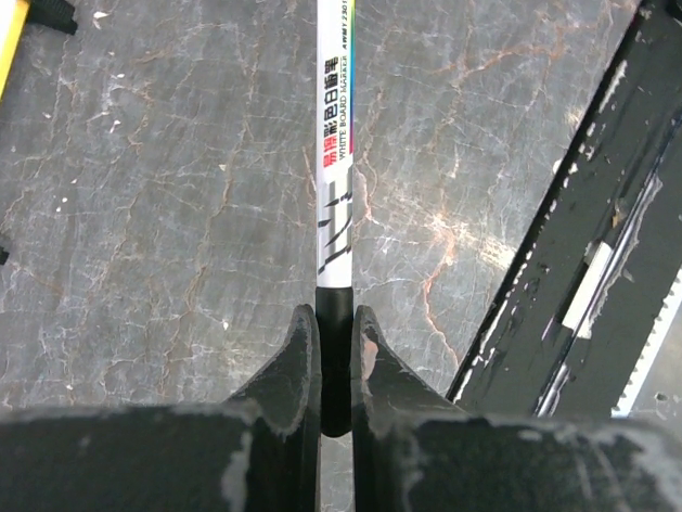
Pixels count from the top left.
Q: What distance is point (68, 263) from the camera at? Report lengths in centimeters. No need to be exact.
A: approx. 30 centimeters
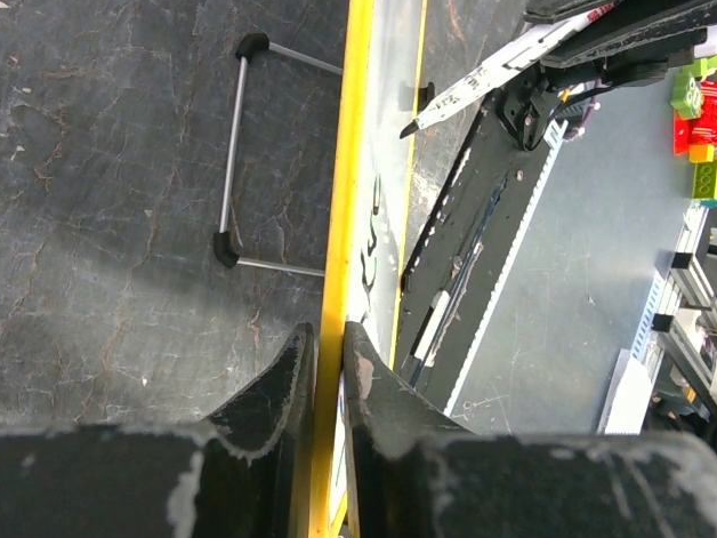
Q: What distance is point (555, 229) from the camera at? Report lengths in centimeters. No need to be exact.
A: approx. 59 centimeters
